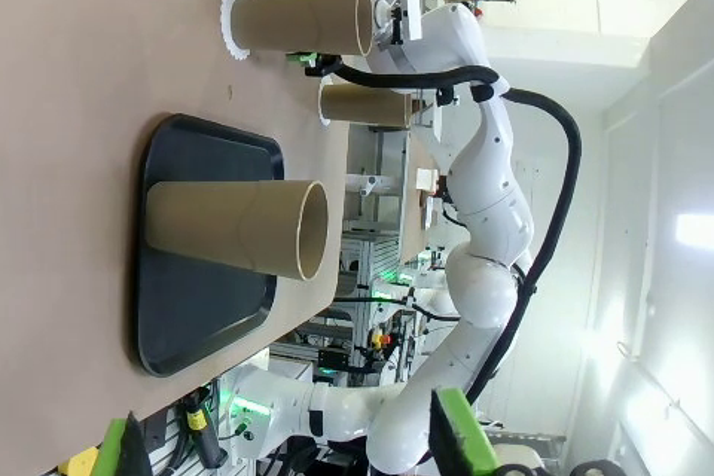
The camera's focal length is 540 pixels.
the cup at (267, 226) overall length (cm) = 16.7
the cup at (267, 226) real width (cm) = 7.1
